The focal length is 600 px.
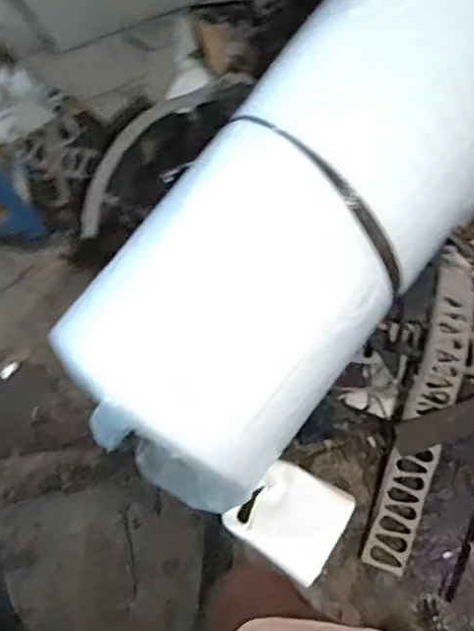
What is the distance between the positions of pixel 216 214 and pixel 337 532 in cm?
71.3

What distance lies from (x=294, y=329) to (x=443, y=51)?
614 mm

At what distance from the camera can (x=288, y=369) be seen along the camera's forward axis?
1.08m

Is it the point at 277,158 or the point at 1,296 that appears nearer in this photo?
the point at 277,158

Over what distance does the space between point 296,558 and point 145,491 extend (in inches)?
14.22

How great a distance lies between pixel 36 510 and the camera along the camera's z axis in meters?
1.37

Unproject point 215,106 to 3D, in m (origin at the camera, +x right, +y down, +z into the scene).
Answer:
(-0.064, -0.628, 1.777)

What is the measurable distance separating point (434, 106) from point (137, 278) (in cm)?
67.9

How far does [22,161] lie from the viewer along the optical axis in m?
1.66

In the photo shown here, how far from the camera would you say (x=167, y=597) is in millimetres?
1269

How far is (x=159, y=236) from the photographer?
1.05 meters

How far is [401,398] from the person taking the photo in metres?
1.38

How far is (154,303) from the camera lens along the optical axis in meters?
1.03

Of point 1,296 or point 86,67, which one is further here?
point 86,67

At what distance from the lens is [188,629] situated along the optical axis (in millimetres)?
1238

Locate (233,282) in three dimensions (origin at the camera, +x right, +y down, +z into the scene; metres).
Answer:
(-0.006, -0.060, 1.051)

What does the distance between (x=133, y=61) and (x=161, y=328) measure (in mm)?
1124

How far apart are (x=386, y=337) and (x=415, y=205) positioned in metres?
0.33

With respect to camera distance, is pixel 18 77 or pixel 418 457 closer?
pixel 418 457

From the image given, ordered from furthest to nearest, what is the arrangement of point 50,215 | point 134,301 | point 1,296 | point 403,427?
point 50,215
point 1,296
point 403,427
point 134,301

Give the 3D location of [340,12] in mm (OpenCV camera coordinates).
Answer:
(208, -611, 1162)

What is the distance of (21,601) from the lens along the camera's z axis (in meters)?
1.28

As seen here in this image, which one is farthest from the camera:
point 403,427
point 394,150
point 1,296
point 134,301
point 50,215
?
point 50,215
